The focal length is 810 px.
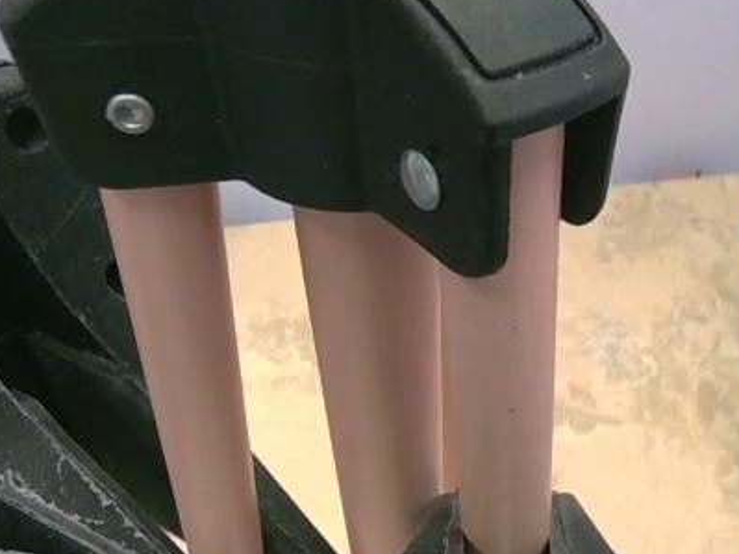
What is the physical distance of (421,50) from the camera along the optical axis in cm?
7.9

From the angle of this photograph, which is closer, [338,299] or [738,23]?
[338,299]

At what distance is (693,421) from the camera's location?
505 millimetres

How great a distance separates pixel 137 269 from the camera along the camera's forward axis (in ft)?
0.370

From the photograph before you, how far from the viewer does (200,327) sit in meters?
0.117

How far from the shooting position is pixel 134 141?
99 millimetres

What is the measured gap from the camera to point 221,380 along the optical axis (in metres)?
0.123

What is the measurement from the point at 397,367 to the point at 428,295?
1.2 cm

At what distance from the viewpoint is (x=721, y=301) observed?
0.592 m

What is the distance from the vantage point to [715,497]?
455mm

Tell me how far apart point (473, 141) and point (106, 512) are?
0.108m

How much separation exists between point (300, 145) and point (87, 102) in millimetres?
23

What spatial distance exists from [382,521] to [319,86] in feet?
0.249

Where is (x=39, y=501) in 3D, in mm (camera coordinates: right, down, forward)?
(-56, 39, 149)

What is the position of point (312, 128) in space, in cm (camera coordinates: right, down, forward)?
(-0.6, -1.6, 9.3)

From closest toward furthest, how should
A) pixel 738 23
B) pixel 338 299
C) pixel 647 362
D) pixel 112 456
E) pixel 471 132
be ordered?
1. pixel 471 132
2. pixel 338 299
3. pixel 112 456
4. pixel 647 362
5. pixel 738 23

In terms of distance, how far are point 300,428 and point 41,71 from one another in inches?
19.81

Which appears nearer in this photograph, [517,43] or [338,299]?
[517,43]

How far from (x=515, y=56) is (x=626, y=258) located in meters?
0.618

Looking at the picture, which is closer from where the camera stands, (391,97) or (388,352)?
(391,97)

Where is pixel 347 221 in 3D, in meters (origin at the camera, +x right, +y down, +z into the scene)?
(-0.002, -0.007, 0.104)

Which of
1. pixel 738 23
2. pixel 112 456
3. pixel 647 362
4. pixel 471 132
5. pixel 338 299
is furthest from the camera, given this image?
pixel 738 23

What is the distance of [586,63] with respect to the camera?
8.0 cm
